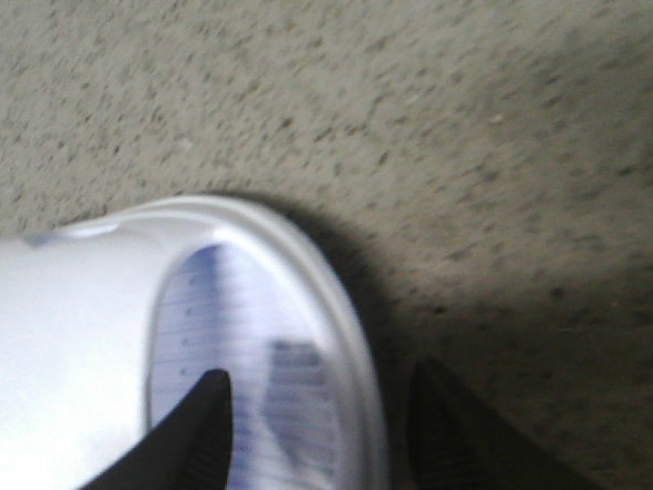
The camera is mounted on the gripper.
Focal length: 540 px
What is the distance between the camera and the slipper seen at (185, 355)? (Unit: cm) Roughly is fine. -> 14 centimetres
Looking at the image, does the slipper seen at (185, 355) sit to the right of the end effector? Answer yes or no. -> no
